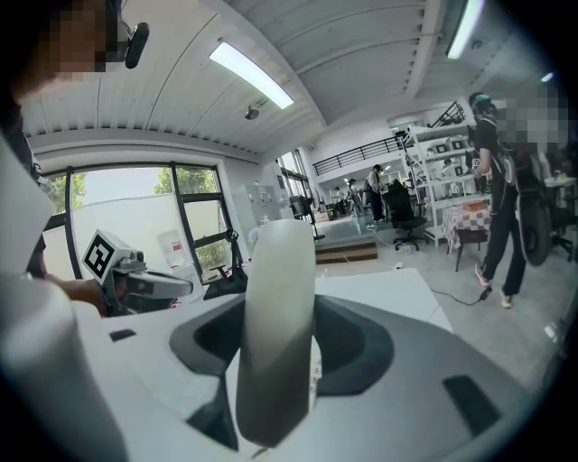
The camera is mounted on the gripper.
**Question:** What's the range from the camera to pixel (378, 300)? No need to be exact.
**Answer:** 36 cm.

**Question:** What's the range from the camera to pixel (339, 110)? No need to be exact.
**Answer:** 208 cm.

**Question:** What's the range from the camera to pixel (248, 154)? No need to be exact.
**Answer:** 307 cm.

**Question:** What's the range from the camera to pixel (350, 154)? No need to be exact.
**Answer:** 513 cm.

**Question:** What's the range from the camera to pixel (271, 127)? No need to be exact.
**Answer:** 236 cm.

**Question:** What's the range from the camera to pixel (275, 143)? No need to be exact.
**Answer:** 301 cm.

